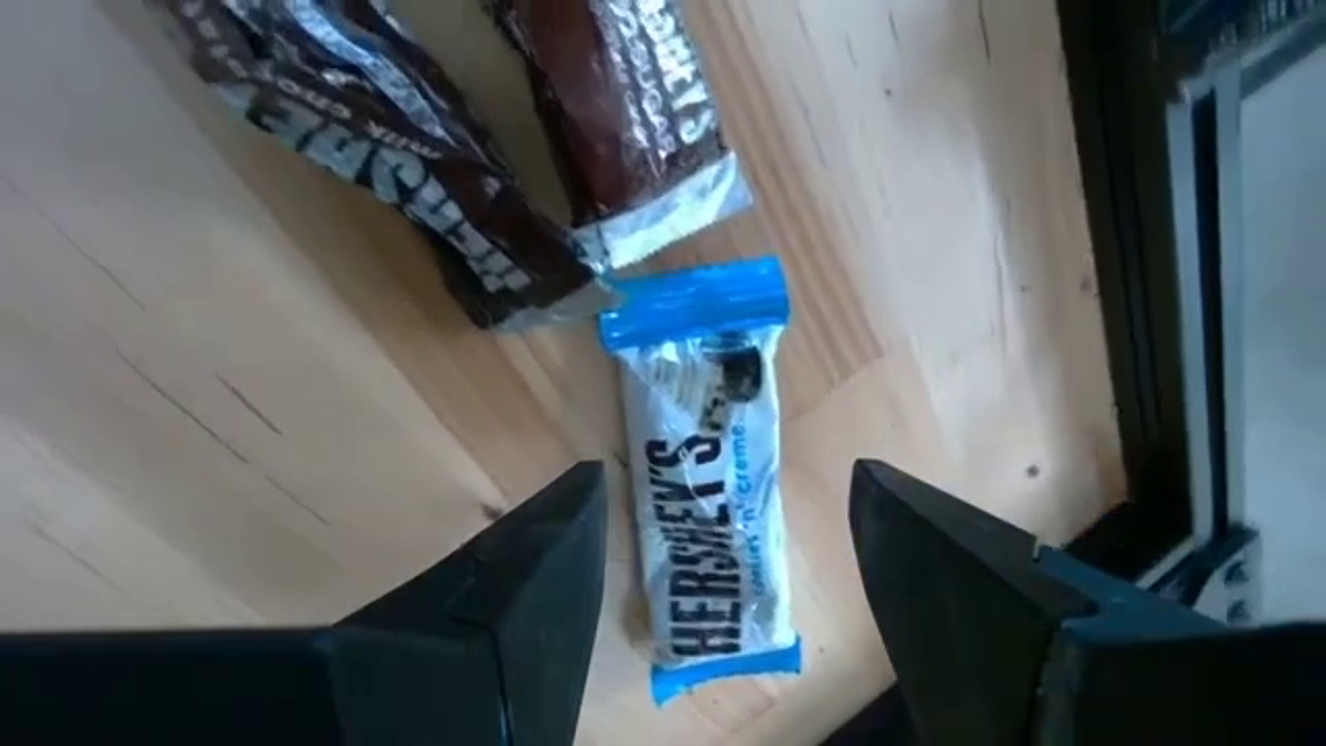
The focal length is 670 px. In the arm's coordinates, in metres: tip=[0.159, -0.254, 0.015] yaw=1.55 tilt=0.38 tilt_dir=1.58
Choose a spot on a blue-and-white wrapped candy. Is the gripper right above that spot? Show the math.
Blue-and-white wrapped candy: pixel (701, 498)
Spot straight below the gripper: (709, 456)
Offset right in the image ≈ -0.001 m
Offset up in the image ≈ -0.009 m
Image right, in the arm's axes = (cos(yaw), sin(yaw)) = (cos(1.55), sin(1.55)) = (0.021, 1.000)
Image up, in the arm's axes = (-sin(yaw), cos(yaw)) = (-1.000, 0.021)
Move = offset right × image right + offset up × image up = -0.001 × (0.021, 1.000) + (-0.009) × (-1.000, 0.021) = (0.009, -0.001) m
Goal = tip + move = (0.159, -0.254) + (0.009, -0.001) = (0.168, -0.255) m
Length of the move = √(0.009² + (-0.001)²) = 0.009 m
Lined up (within 0.02 m)? 0.009 < 0.02, so yes
